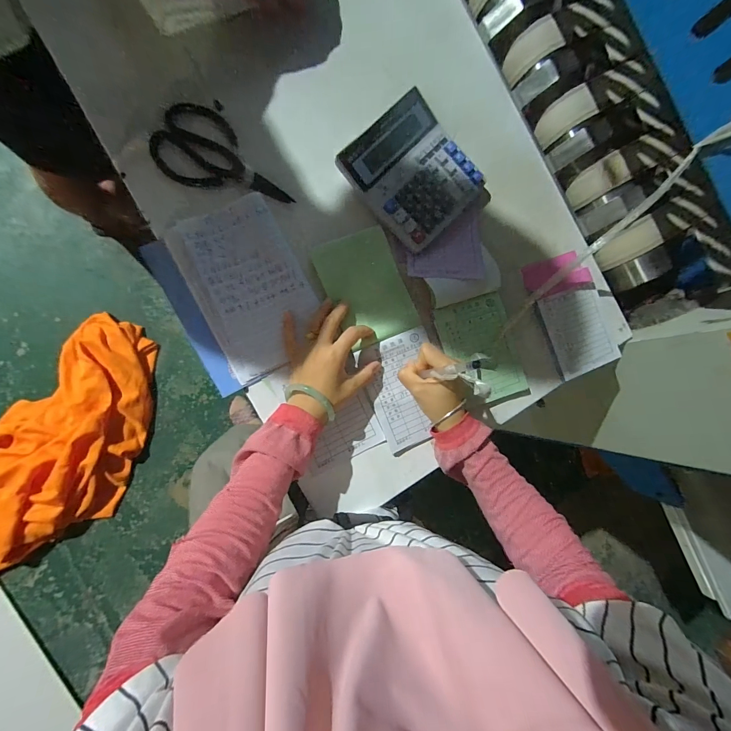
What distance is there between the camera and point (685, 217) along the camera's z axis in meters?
0.518

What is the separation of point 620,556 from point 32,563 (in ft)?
7.283

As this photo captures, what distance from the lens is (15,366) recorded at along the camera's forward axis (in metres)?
1.068

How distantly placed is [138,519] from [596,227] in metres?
1.474

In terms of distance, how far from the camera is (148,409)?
1143 mm

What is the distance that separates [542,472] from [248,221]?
1343 millimetres

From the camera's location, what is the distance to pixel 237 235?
42.6cm

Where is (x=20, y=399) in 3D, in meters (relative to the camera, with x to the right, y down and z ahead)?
(-1.088, 0.106, 1.062)

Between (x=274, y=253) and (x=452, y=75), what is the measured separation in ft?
1.271

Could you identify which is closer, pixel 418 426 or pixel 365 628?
pixel 365 628

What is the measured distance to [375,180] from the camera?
0.450m

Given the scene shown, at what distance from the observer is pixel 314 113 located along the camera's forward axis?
0.457 m

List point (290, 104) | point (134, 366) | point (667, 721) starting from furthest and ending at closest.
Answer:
point (134, 366)
point (290, 104)
point (667, 721)

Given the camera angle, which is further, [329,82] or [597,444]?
[597,444]

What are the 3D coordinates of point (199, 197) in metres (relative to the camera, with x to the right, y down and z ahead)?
(-0.207, -0.209, 0.419)

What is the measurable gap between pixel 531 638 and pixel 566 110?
668 millimetres

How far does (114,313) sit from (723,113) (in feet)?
4.784

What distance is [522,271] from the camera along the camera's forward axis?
0.505 meters

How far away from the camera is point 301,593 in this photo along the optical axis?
21.0cm

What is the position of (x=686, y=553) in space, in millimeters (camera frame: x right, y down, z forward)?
(847, 496, 887)

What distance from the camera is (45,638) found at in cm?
103.2

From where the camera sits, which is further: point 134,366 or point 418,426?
point 134,366

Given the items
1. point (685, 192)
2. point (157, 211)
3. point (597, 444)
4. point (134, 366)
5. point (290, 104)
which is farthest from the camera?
point (134, 366)
